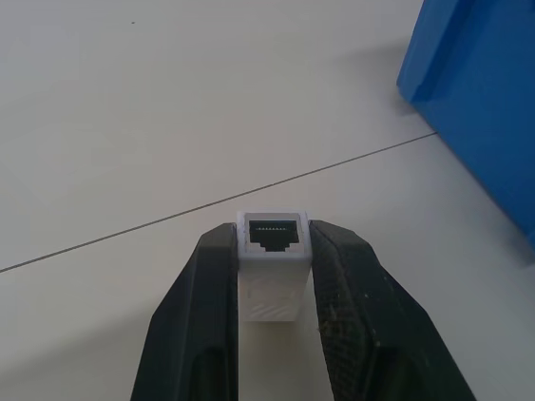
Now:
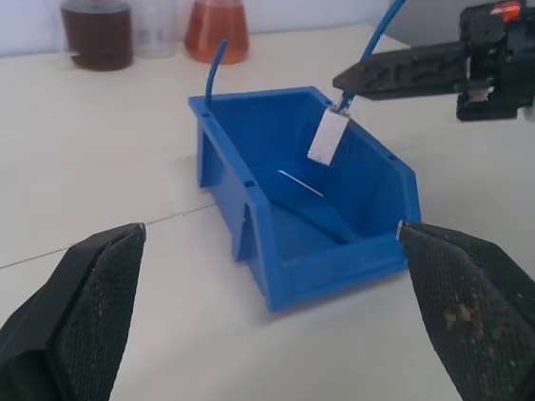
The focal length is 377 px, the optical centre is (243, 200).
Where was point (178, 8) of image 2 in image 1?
out of view
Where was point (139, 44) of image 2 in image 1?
out of view
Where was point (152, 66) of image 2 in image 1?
out of view
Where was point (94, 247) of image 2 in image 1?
on the gripper
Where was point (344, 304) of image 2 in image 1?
out of view
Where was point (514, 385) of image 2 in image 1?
on the gripper
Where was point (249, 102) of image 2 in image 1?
out of view
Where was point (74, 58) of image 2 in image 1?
out of view
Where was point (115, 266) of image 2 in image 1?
on the gripper
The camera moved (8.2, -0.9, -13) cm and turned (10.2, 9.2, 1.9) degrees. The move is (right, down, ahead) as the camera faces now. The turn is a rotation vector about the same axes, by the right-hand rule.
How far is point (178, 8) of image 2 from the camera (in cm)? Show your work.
Match in image 1: out of view, so can't triangulate
Depth by eye: about 58.9 cm
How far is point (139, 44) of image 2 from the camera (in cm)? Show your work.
Match in image 1: out of view, so can't triangulate
Depth by eye: about 55.7 cm
